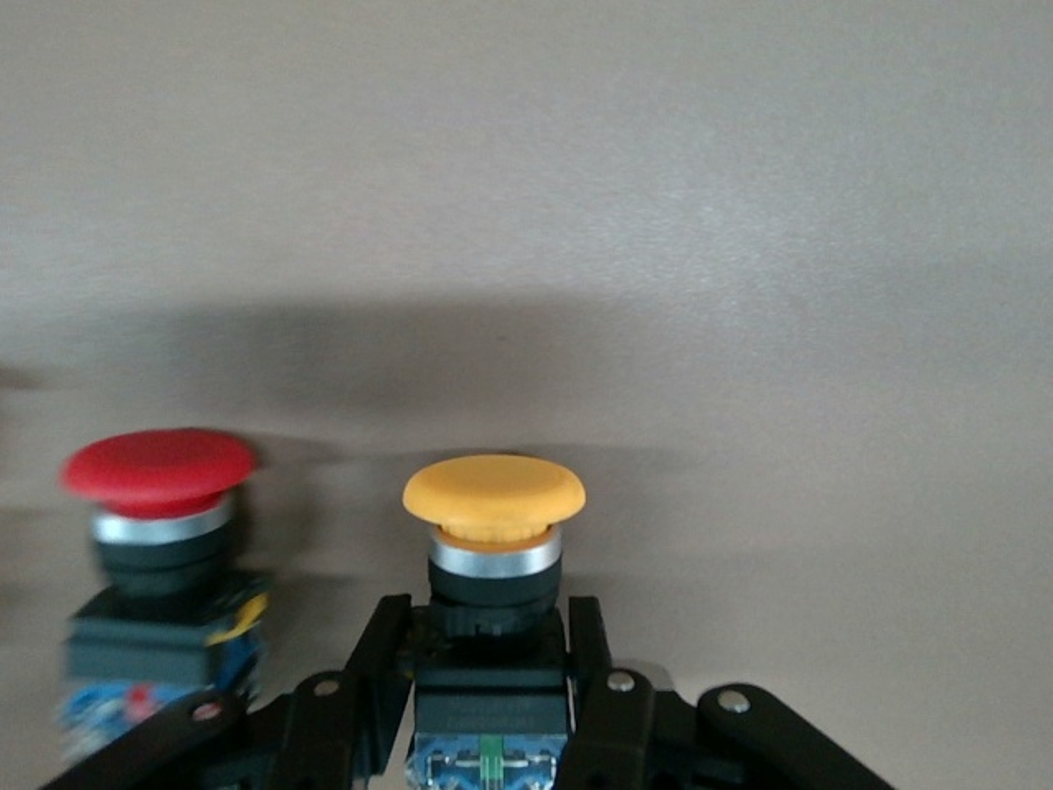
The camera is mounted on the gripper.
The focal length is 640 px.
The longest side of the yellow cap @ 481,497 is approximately four centimetres.
